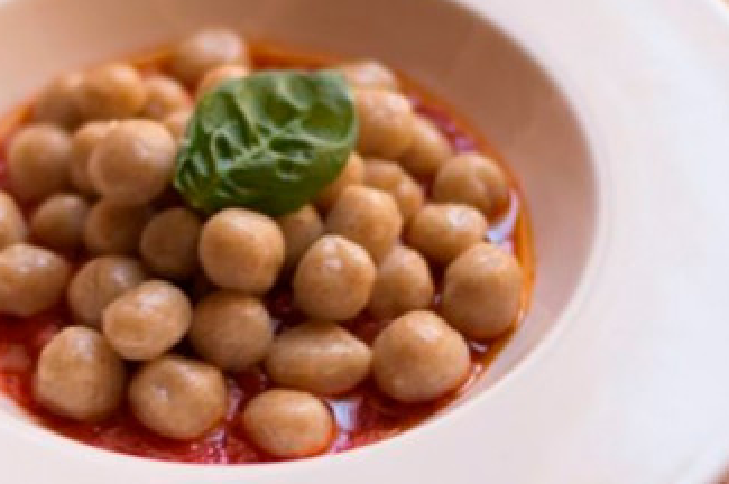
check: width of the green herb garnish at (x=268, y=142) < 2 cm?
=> no
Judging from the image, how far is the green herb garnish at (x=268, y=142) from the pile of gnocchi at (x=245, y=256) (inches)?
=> around 1.1 in
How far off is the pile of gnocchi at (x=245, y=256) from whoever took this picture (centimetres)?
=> around 44.0 cm
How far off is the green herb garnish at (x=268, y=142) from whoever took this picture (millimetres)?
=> around 447 mm
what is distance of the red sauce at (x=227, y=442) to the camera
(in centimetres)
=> around 43.8 cm
